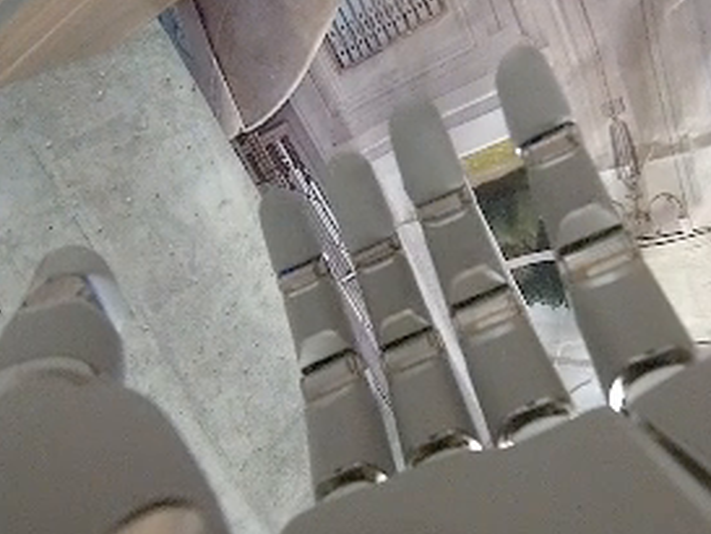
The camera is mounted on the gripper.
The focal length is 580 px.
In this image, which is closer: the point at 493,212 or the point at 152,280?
the point at 493,212
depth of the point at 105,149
71.0 centimetres
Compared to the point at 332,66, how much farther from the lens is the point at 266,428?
19.9 centimetres
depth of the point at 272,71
64.8 centimetres
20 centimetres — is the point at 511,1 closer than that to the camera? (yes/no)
no
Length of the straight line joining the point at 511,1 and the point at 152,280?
50.1 centimetres
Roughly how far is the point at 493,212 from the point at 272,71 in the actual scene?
27.8 centimetres
